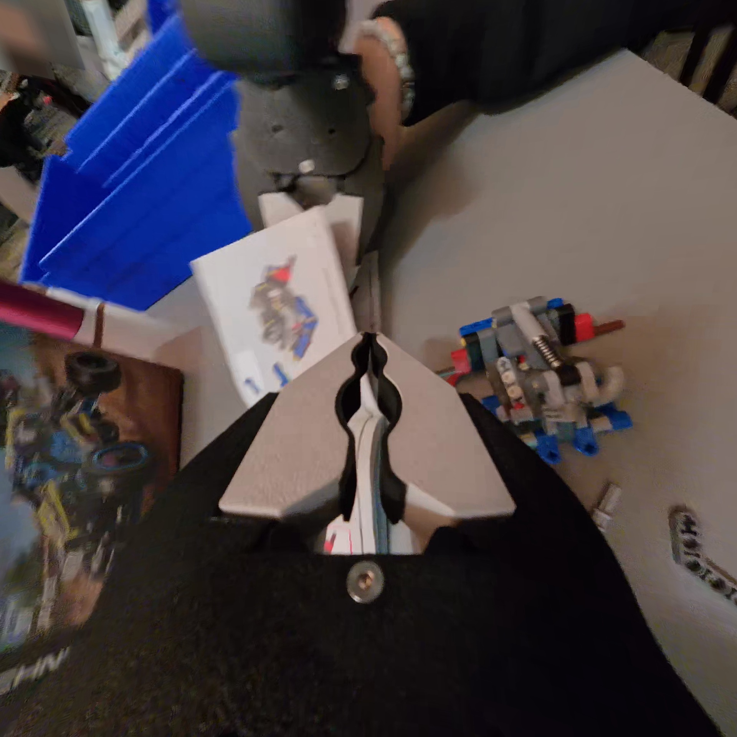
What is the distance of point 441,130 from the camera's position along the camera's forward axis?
0.836ft

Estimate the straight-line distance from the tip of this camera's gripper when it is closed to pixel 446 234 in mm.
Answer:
125

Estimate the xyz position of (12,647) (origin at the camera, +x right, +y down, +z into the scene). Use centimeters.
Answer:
(-19.0, 14.9, 16.5)

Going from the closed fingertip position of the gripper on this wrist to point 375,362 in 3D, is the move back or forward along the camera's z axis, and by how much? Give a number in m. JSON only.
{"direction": "back", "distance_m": 0.029}

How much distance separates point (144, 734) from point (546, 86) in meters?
0.34

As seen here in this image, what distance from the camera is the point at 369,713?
3.8cm

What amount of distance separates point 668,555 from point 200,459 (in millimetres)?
189

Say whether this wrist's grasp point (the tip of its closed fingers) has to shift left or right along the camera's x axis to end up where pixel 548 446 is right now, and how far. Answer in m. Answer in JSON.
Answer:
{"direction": "right", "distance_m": 0.083}

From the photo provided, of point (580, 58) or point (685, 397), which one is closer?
point (685, 397)

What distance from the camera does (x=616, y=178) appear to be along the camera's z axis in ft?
0.61

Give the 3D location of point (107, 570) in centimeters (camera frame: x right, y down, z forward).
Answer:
(-17.6, 13.7, 20.9)

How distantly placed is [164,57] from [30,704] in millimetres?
546

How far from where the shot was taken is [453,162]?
0.790 ft

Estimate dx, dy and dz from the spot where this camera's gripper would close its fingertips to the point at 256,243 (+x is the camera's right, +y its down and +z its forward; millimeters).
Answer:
(-68, -61, 34)

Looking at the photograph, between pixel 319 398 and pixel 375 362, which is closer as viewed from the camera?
pixel 319 398

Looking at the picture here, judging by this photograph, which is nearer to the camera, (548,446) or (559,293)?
(548,446)

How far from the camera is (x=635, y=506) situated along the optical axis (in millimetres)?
142

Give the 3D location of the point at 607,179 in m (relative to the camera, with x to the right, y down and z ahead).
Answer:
(0.145, -0.115, 0.187)

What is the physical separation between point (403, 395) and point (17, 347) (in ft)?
0.88

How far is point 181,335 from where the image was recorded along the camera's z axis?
13.15 inches

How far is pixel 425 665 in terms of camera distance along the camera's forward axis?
0.136 feet

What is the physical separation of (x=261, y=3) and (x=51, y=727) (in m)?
0.16

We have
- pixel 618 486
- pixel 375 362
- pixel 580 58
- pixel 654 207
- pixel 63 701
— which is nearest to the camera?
pixel 63 701

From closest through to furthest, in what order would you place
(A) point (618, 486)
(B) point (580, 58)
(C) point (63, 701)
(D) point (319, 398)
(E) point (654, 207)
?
(C) point (63, 701) < (D) point (319, 398) < (A) point (618, 486) < (E) point (654, 207) < (B) point (580, 58)

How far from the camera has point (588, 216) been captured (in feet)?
0.61

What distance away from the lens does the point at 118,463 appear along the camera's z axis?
23.4cm

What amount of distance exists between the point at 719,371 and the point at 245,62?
228 millimetres
